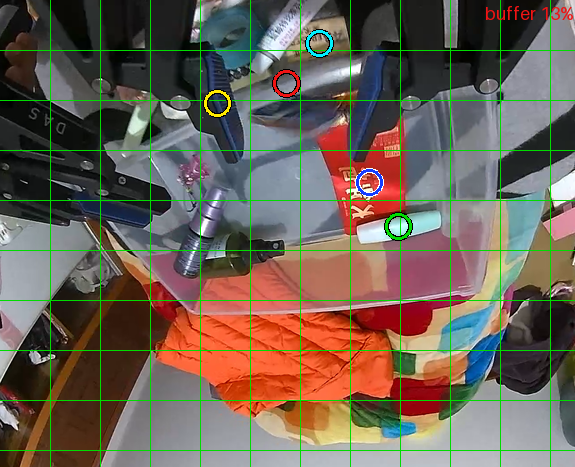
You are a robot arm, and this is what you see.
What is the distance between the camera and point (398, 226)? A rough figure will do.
Roughly 206 mm
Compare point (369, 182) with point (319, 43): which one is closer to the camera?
Point (319, 43)
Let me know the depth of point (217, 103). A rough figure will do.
Roughly 75 mm
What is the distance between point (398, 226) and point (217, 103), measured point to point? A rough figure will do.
Roughly 174 mm
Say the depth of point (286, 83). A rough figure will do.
Roughly 100 mm
